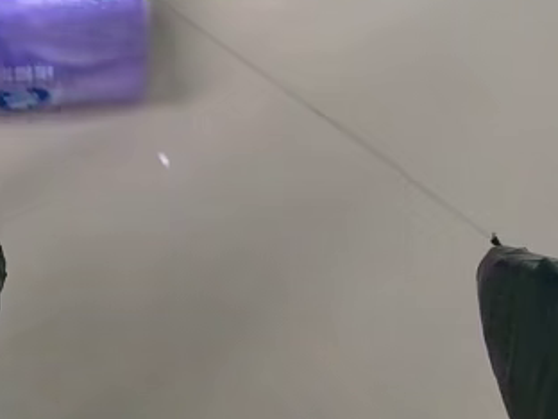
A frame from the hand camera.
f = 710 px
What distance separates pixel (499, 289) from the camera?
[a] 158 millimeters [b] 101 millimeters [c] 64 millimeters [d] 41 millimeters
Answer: b
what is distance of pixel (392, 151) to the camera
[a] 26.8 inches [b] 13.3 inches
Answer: b
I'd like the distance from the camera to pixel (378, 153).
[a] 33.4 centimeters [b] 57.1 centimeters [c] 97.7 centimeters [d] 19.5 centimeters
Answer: a
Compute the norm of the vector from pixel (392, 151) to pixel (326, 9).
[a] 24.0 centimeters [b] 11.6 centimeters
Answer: b
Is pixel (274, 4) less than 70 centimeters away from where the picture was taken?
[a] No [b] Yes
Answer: b
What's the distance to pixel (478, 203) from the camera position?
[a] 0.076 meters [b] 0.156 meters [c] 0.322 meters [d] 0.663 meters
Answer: c
